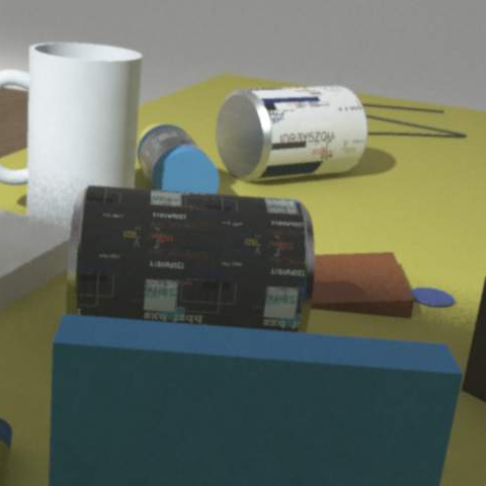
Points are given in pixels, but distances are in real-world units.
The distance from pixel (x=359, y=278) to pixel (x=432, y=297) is 4.4 centimetres.
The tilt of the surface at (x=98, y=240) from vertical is 38°.
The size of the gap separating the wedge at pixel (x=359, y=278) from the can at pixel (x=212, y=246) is 2.2 centimetres.
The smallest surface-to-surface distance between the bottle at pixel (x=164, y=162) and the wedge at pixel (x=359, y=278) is 8.6 centimetres.
